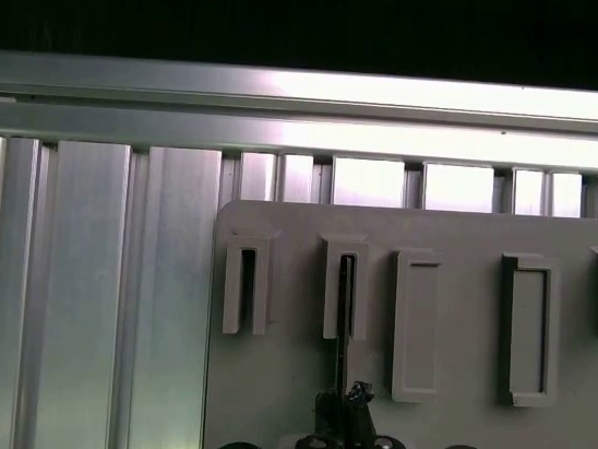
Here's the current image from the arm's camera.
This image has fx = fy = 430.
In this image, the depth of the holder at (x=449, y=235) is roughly 17.9 cm.
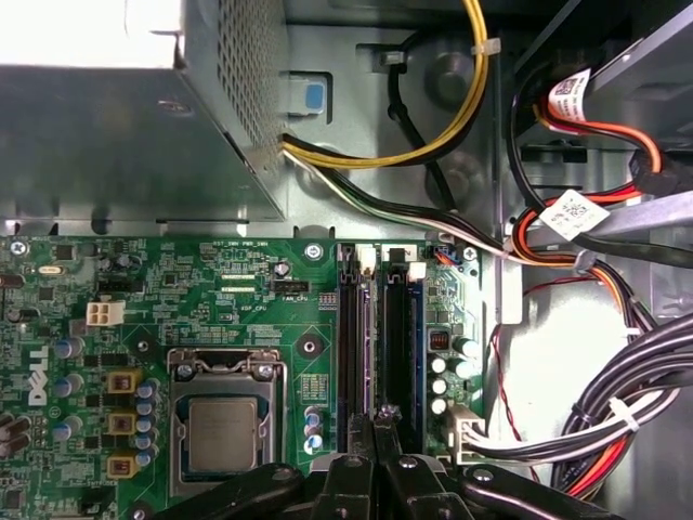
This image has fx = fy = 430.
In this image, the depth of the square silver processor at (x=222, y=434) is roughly 18.8 cm.
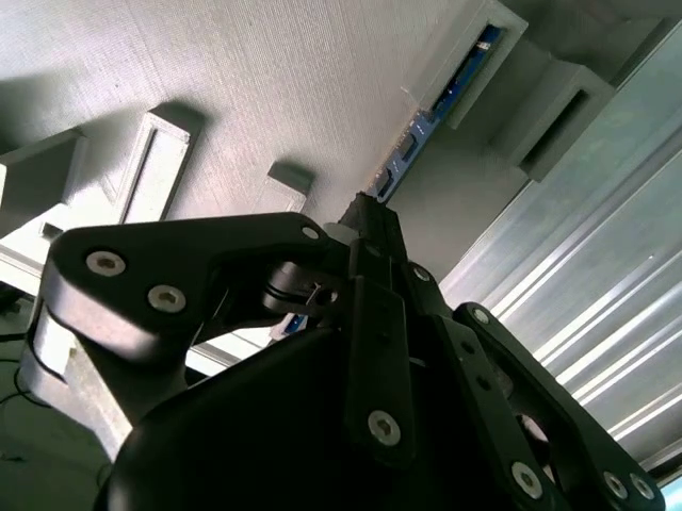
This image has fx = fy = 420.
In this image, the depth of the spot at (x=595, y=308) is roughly 20.4 cm.
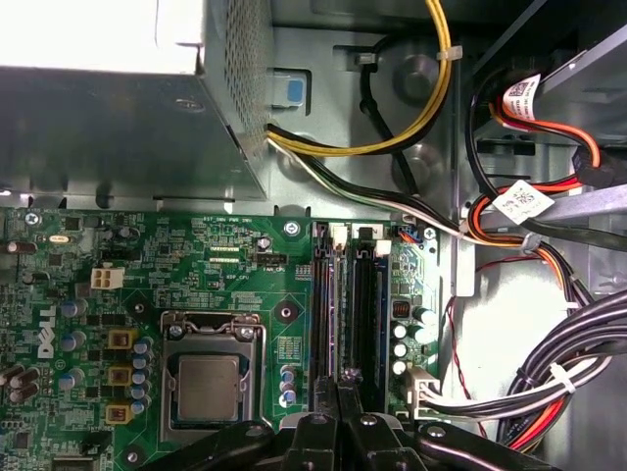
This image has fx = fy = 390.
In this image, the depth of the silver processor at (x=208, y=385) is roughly 19.3 cm.
